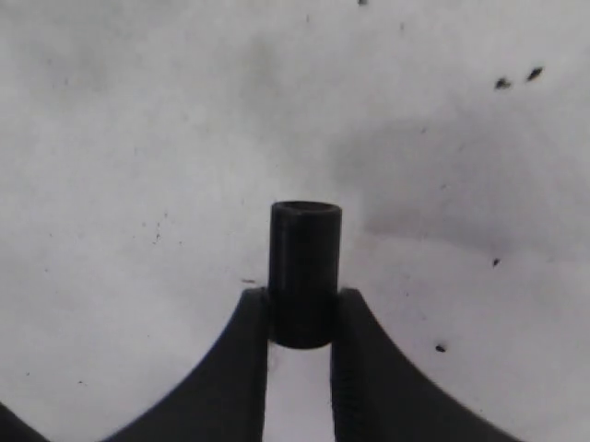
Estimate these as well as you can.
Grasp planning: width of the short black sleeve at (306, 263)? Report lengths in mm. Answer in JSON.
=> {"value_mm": 17}
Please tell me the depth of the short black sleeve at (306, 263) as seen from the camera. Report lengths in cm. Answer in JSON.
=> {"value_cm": 10.8}
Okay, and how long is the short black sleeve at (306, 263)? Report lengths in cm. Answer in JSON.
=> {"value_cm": 3.6}
